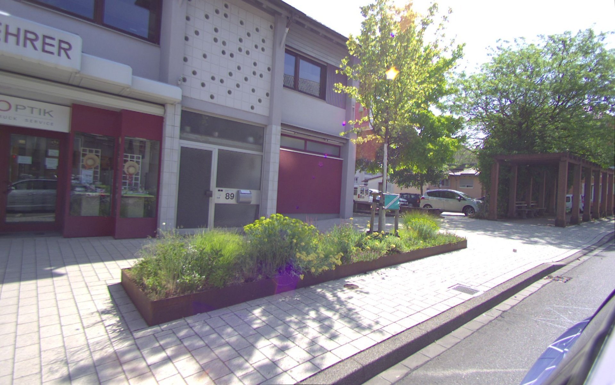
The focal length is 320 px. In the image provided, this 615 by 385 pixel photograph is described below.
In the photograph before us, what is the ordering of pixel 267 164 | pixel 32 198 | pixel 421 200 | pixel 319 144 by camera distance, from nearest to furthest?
pixel 32 198, pixel 267 164, pixel 319 144, pixel 421 200

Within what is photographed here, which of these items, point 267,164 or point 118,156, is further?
point 267,164

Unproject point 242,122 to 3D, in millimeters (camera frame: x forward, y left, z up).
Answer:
(8426, 1604, 1684)

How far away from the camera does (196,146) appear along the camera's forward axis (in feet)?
24.8

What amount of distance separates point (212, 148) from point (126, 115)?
6.53 feet

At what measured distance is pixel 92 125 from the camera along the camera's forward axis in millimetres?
6107

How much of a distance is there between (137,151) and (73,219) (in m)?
1.77

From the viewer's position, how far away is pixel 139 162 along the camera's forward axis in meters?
6.52

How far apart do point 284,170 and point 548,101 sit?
15582mm

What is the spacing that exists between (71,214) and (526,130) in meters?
20.3

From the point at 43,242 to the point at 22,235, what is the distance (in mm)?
863

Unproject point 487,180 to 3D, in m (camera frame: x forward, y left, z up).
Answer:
(14.73, -8.50, 0.38)

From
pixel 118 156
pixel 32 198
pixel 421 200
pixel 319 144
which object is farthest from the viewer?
pixel 421 200

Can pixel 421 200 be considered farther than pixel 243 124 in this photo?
Yes

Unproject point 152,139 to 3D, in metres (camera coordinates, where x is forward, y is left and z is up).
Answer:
(6.84, 3.24, 1.03)

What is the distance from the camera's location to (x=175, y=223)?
287 inches

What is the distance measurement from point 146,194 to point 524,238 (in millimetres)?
10375

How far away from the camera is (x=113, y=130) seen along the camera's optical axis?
250 inches

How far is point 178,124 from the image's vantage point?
7.27 meters

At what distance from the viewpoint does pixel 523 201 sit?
17350mm

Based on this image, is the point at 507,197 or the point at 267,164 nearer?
the point at 267,164

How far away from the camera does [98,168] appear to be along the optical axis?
21.9 ft

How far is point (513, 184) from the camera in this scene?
16078 mm
